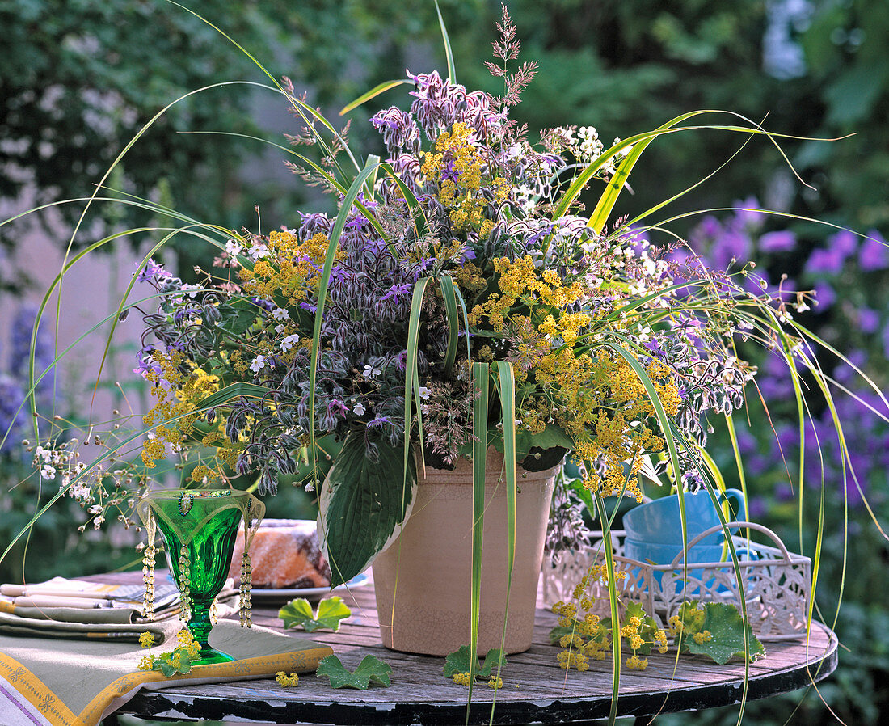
[request] How long does the crackle glaze pot seen at (446, 563) measure from end to end? Measure in feet.
[reply] Around 0.7 feet long.
[request] From the image, estimate how long the green glass goblet really is. Measure in feet.
[reply] Roughly 0.5 feet.
[request] how long is the thing, the blue cup seen at (675, 555)
Measure in feet.
[reply] Maybe 0.5 feet.
[request] Estimate the distance from the camera to the white wire basket. Measure in feet.
[reply] 4.4 feet or so.
[request] Report the depth value at the grass blade draped over pot seen at (477, 500). Measure in feet.
[reply] The depth is 3.6 feet.
